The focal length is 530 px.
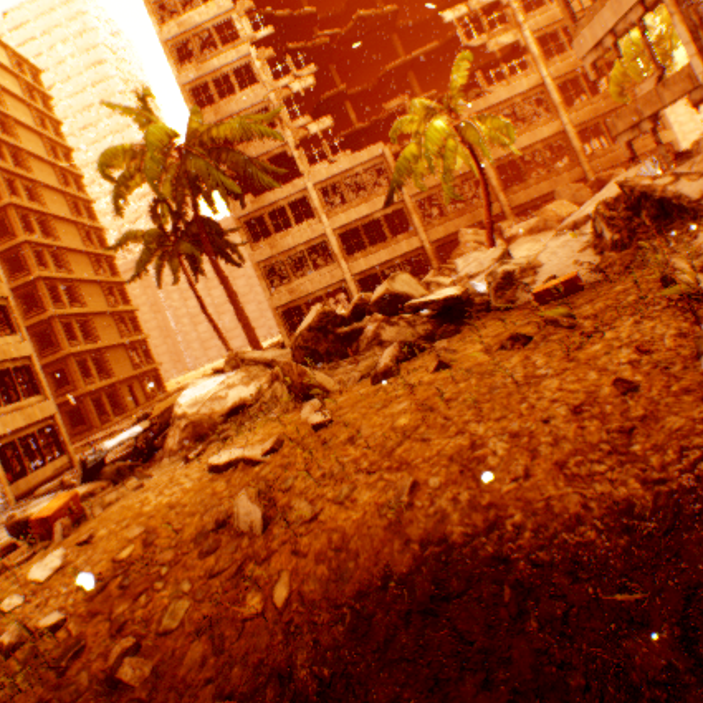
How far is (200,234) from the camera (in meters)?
19.9

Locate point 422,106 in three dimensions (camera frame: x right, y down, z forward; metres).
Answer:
(2.68, -9.55, 20.09)

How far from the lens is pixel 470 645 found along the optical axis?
3.68 metres

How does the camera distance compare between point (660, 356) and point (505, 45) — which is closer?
point (660, 356)

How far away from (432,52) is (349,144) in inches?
327

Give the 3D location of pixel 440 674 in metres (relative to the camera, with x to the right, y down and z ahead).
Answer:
(0.53, 2.00, 3.64)

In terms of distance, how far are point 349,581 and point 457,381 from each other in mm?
2472

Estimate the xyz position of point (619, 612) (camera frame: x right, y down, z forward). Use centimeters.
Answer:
(154, 150, 347)

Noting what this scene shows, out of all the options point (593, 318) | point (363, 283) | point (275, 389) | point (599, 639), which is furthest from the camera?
point (363, 283)

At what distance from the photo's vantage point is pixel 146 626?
4558 mm

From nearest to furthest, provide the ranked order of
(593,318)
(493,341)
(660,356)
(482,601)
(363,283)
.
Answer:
(482,601), (660,356), (593,318), (493,341), (363,283)

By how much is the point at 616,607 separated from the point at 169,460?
314 inches

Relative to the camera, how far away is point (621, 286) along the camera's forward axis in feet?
20.3

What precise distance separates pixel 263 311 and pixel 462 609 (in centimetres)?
7463

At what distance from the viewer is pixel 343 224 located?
31.5 m

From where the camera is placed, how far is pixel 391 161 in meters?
31.1

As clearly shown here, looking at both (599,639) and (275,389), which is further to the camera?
(275,389)

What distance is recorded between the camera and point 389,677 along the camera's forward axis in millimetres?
3711

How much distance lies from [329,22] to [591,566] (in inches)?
1673

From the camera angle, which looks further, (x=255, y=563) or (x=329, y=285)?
(x=329, y=285)

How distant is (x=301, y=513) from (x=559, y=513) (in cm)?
216

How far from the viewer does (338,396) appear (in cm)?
744

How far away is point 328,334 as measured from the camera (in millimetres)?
10738
